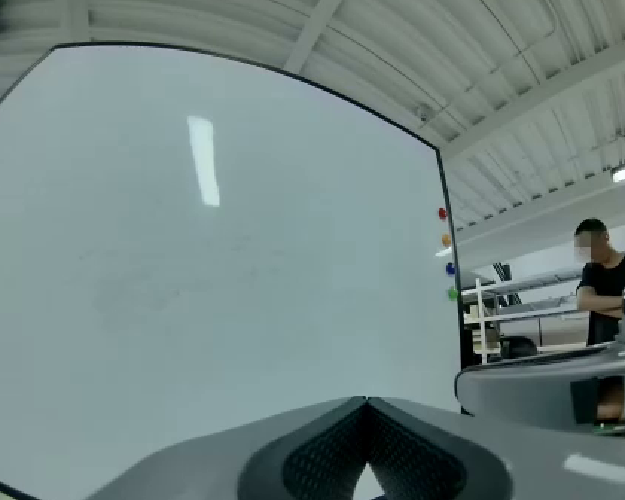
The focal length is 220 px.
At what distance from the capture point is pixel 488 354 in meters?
2.01

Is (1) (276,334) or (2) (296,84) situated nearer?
(1) (276,334)

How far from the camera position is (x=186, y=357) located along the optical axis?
0.25 metres

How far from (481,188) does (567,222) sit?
133.4cm

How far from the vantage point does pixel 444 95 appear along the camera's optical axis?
1381 millimetres

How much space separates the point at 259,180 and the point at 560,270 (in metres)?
3.08

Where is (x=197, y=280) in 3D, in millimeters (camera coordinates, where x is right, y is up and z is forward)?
(-150, -36, 286)

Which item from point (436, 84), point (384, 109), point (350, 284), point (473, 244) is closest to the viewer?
point (350, 284)

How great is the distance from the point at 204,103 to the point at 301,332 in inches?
17.30

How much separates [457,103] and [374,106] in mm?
650

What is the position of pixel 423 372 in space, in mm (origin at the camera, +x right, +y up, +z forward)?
(201, -228, 345)

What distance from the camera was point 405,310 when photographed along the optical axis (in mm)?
379

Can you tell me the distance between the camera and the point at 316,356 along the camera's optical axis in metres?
0.30

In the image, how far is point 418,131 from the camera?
1.74m

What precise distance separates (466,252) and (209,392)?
3807 millimetres

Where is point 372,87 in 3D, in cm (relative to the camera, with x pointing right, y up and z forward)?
(38.4, 121.6, 147.7)

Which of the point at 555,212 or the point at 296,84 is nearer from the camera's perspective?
the point at 296,84

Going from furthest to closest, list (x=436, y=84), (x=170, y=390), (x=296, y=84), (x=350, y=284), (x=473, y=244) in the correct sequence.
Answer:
(x=473, y=244)
(x=436, y=84)
(x=296, y=84)
(x=350, y=284)
(x=170, y=390)

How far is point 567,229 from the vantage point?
1778mm

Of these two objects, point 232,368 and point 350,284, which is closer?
point 232,368

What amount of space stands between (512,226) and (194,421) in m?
3.57

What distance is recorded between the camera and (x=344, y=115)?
0.51 meters

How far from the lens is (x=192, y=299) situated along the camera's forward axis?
0.28m
